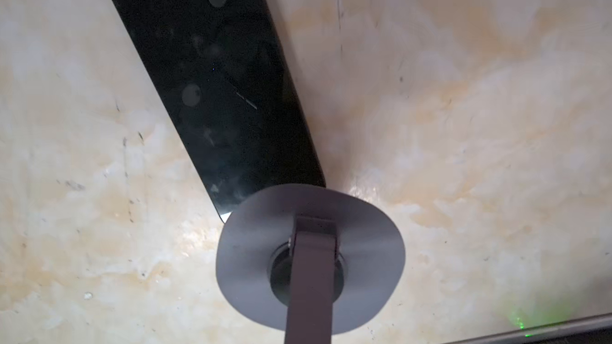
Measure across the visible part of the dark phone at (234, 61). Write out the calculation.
Physical size ≈ 7.1 cm
Endpoints: (156, 88), (280, 46)
Apparent size = √((280 - 156)² + (88 - 46)²) = 131 px
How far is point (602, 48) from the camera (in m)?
0.165
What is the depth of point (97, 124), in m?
0.184
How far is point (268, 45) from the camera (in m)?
0.160
